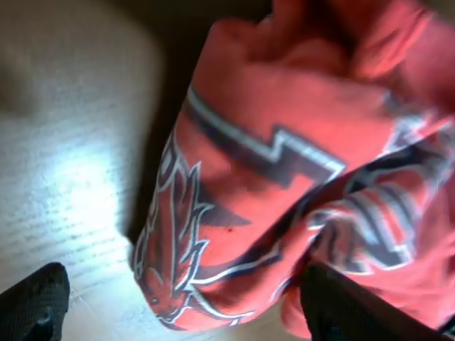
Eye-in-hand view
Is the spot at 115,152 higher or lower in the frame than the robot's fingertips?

higher

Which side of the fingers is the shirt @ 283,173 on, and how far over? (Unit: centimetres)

3.5 right

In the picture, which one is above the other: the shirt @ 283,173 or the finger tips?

the shirt @ 283,173

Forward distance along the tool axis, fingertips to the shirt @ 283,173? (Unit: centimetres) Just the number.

3.0

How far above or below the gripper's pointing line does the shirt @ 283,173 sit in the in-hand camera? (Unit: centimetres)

1.9 up

